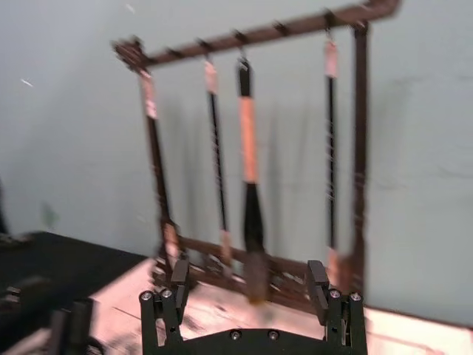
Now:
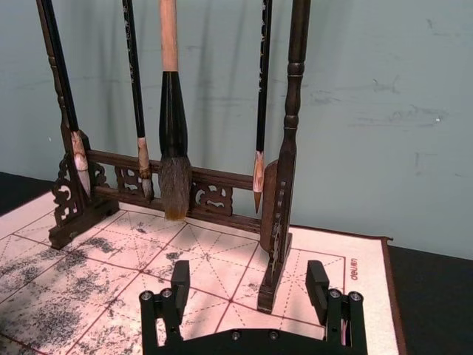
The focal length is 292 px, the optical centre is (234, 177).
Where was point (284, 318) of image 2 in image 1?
out of view
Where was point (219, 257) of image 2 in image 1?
hidden
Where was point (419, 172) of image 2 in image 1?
out of view
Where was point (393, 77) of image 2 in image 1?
out of view
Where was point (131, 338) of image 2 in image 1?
out of view
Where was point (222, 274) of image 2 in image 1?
out of view
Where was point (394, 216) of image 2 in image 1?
out of view
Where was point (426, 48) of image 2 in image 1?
out of view
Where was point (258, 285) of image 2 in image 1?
out of view
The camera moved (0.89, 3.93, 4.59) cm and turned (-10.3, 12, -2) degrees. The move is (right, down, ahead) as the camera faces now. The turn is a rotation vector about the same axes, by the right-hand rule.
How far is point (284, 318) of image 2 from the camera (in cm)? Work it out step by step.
In image 1: out of view, so can't triangulate
Depth by eye ≈ 25.5 cm
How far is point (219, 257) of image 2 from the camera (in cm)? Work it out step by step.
In image 1: hidden, so can't triangulate
Depth by eye ≈ 32.9 cm
